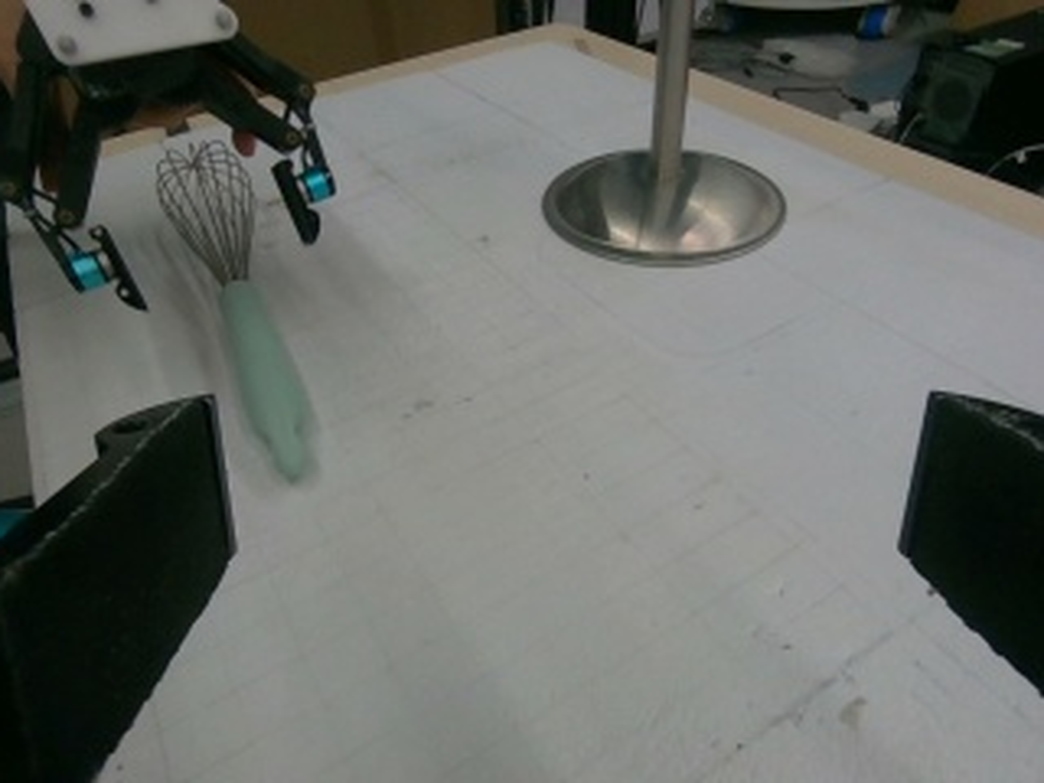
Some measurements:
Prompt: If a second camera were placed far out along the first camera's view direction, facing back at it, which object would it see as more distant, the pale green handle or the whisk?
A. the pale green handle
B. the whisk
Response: A

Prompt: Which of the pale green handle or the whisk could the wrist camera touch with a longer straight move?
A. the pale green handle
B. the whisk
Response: B

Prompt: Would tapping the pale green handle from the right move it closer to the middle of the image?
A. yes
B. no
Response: B

